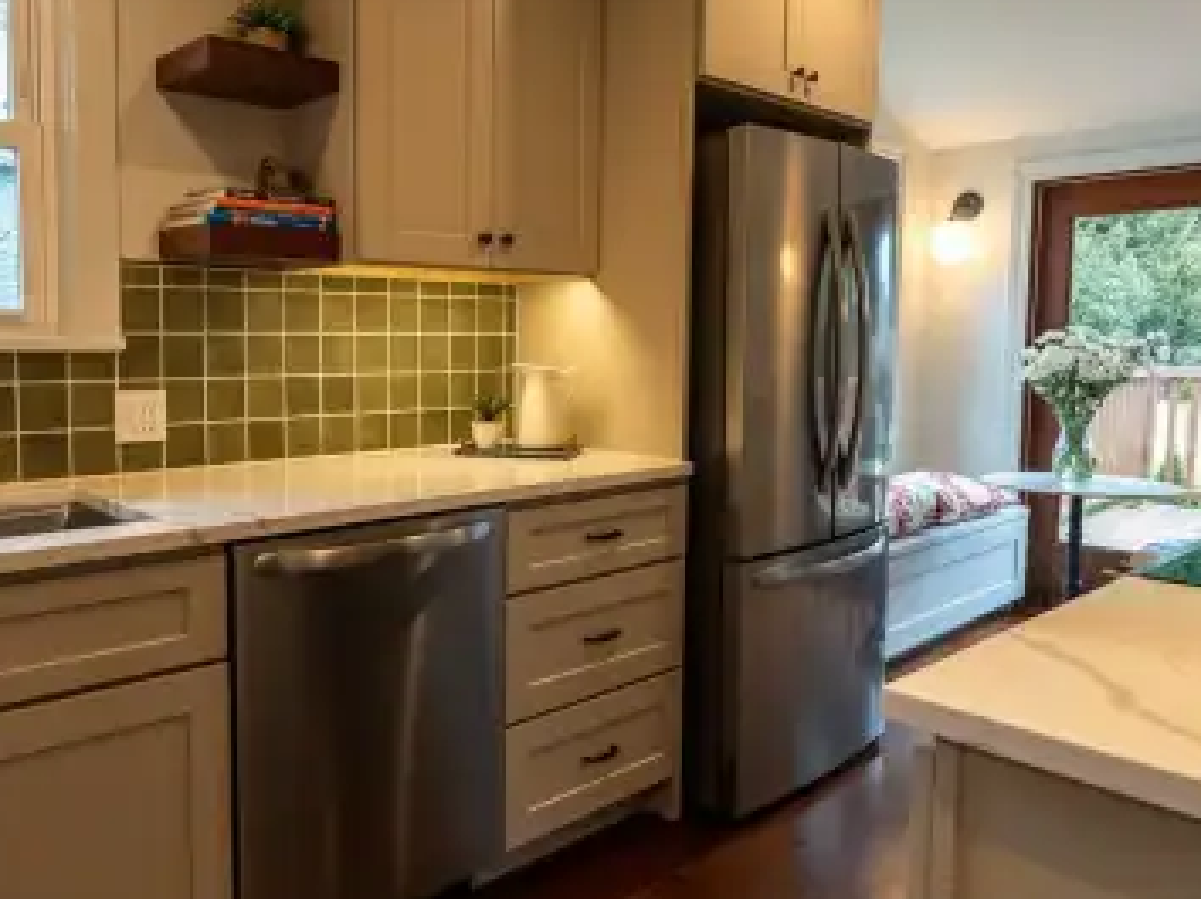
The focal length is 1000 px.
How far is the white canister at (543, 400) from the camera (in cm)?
258.8
